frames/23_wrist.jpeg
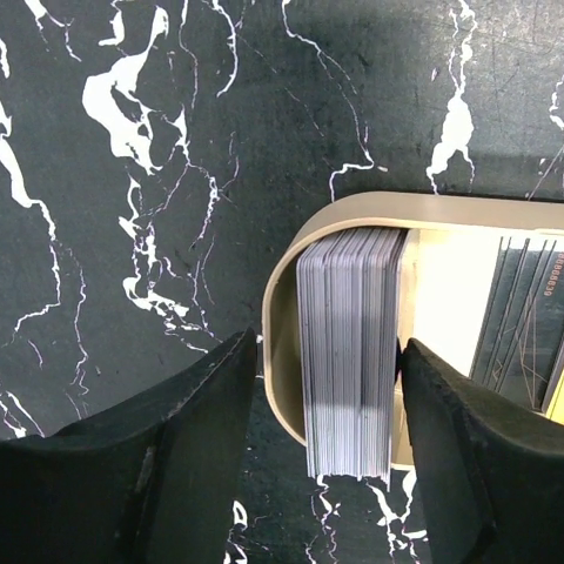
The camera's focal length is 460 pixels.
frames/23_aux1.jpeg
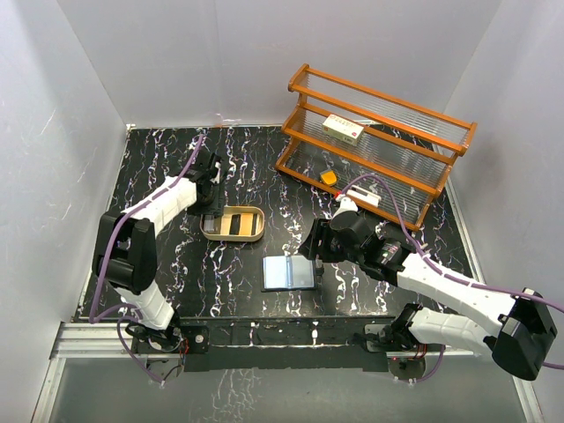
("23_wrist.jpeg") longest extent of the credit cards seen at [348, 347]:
3 inches
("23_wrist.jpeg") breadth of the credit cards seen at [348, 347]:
1 inch
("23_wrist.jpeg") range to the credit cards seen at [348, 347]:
5 inches
